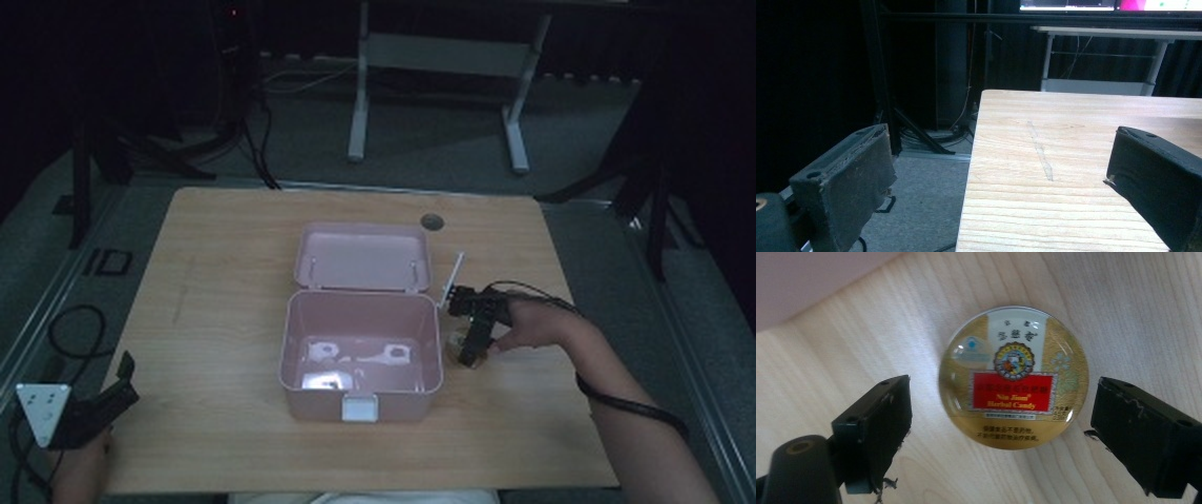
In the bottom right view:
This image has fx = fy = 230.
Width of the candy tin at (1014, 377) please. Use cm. About 7 cm, judging by the image.
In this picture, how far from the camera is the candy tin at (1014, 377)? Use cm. It's about 10 cm away.
